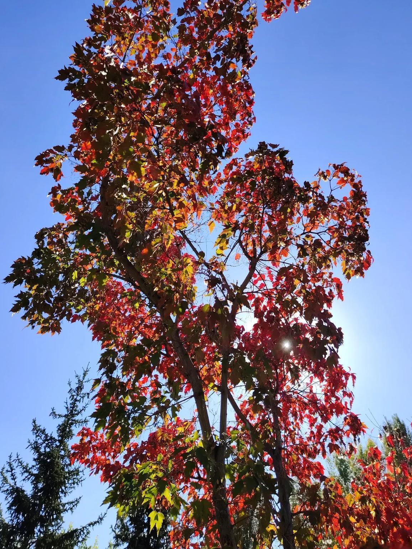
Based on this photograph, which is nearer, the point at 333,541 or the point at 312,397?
the point at 312,397

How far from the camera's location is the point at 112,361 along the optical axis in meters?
3.82

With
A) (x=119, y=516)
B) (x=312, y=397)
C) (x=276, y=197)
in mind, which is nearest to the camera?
(x=119, y=516)

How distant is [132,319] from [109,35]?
3554 mm

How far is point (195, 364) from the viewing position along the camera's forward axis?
4.04 meters

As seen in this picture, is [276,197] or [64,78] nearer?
[64,78]

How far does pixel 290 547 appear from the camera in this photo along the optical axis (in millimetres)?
3912

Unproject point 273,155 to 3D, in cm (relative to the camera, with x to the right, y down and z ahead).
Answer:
(83, -148, 428)

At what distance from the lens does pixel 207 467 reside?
9.67 feet

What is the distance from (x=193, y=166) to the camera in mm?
3930

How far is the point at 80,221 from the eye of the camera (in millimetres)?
3703

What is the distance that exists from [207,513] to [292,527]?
194cm

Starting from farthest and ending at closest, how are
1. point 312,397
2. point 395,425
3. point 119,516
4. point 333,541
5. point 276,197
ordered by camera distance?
point 395,425 → point 333,541 → point 312,397 → point 276,197 → point 119,516

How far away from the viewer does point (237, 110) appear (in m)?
4.53

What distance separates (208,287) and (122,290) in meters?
2.01

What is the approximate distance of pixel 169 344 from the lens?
3.75 metres

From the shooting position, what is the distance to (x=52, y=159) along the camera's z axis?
12.8 feet

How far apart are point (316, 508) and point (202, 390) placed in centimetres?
235

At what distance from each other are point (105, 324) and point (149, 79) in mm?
2772

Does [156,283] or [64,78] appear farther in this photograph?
[156,283]

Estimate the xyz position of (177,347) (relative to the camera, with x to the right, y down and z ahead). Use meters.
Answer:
(-0.29, 0.75, 3.63)

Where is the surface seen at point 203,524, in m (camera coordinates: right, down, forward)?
(-0.02, 2.09, 2.99)

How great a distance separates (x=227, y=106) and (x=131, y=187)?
1750 mm
